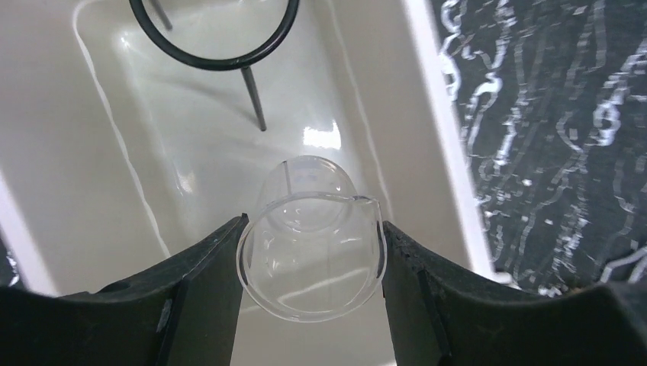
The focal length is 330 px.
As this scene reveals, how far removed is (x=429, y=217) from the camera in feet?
0.650

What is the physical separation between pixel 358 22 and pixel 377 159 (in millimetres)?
104

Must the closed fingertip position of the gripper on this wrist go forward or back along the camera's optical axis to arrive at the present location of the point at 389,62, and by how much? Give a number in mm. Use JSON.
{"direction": "forward", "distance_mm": 35}

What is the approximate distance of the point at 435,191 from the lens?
7.13 inches

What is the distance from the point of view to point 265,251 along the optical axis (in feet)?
0.469

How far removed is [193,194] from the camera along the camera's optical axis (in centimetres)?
28.8

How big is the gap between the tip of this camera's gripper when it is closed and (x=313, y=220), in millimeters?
4

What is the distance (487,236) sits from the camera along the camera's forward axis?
0.323 metres

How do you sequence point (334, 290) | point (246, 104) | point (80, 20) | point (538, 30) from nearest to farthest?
point (334, 290)
point (80, 20)
point (246, 104)
point (538, 30)

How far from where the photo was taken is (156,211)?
264 millimetres

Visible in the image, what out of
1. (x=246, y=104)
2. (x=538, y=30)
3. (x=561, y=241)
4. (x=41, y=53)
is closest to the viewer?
(x=41, y=53)

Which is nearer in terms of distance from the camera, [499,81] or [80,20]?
[80,20]

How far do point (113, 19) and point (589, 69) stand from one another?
423mm

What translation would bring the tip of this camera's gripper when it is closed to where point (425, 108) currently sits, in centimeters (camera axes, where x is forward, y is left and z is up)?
(1.3, -5.6, 5.6)

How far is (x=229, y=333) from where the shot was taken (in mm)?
118

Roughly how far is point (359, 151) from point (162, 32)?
19.2cm

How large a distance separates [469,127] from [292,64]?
0.173m

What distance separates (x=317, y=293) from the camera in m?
0.142

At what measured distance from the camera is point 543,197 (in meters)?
0.324

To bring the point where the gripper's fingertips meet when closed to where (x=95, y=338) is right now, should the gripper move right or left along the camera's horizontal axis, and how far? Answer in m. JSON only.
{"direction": "left", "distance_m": 0.033}

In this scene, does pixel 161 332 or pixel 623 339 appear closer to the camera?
pixel 623 339

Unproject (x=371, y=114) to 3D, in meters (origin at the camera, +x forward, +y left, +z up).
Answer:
(0.246, -0.041, 0.053)

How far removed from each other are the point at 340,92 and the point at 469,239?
0.567 feet

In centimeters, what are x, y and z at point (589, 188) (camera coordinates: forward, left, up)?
(32.7, -27.3, -0.2)

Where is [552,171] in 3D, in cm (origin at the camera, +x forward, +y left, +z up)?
(32.1, -23.1, 1.5)

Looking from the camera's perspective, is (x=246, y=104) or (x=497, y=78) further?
(x=497, y=78)

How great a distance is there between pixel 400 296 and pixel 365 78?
0.166 metres
